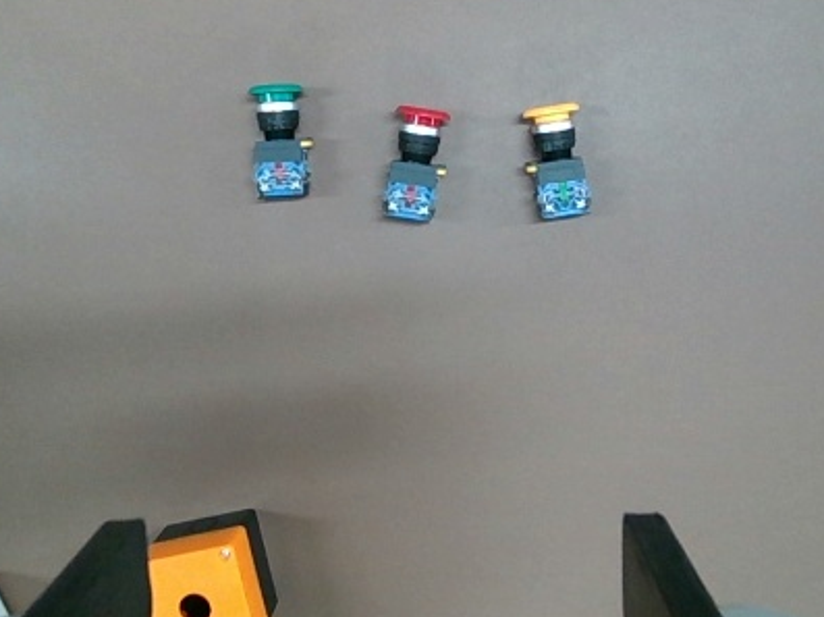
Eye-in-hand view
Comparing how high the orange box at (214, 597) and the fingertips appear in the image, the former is lower.
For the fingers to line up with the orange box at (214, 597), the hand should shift 13.6 cm to the left.
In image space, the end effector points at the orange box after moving down.
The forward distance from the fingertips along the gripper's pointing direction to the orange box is 35.0 cm.
